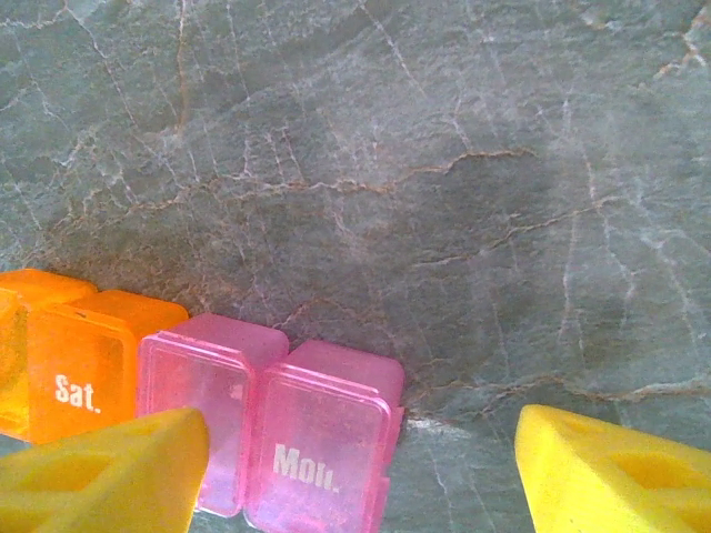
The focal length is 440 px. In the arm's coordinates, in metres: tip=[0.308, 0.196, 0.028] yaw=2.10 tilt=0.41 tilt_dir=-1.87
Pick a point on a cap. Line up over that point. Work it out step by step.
Cap: pixel (206, 363)
Spot straight below the gripper: (361, 426)
Error right in the image ≈ -0.030 m
Error up in the image ≈ 0.015 m
Image right, in the arm's axes = (cos(yaw), sin(yaw)) = (cos(2.10), sin(2.10)) = (-0.505, 0.863)
Image up, in the arm's axes = (-sin(yaw), cos(yaw)) = (-0.863, -0.505)
Move = error right × image right + error up × image up = -0.030 × (-0.505, 0.863) + 0.015 × (-0.863, -0.505) = (0.002, -0.033) m
Goal = tip + move = (0.308, 0.196) + (0.002, -0.033) = (0.310, 0.163) m
Length of the move = √(0.002² + (-0.033)²) = 0.033 m
Lined up before moving (within 0.02 m)? 0.033 ≥ 0.02, so no
